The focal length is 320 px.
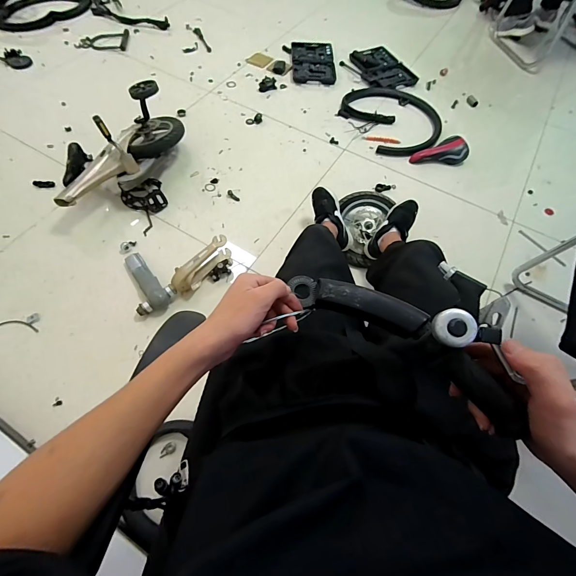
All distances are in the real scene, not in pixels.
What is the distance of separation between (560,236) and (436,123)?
755 mm

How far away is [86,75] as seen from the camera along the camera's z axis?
1656mm

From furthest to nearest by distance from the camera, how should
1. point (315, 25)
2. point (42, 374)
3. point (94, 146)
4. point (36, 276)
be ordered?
point (315, 25), point (94, 146), point (36, 276), point (42, 374)

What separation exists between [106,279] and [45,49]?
5.220ft

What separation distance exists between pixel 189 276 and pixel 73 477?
2.784ft

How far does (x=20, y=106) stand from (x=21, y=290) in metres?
1.044

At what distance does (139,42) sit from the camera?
1803 mm

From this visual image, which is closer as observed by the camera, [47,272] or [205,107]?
[47,272]

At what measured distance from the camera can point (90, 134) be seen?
1.504 meters

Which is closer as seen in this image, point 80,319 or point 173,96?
point 80,319

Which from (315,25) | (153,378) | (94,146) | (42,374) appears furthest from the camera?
(315,25)

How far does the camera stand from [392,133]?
154.0 centimetres

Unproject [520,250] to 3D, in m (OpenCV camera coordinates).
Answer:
(0.937, -0.153, 1.295)

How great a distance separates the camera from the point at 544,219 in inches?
54.10

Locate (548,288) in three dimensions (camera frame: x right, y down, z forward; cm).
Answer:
(106.1, 0.1, 131.1)

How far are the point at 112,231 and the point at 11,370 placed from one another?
548 mm

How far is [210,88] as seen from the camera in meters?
1.656

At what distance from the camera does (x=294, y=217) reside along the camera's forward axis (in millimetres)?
1274

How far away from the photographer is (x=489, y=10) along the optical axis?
2.043m

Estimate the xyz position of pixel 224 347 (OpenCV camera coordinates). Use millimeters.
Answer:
(-62, 58, 313)

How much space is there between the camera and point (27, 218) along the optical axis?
4.103ft

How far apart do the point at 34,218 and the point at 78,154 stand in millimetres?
305

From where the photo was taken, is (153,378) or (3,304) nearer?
(153,378)
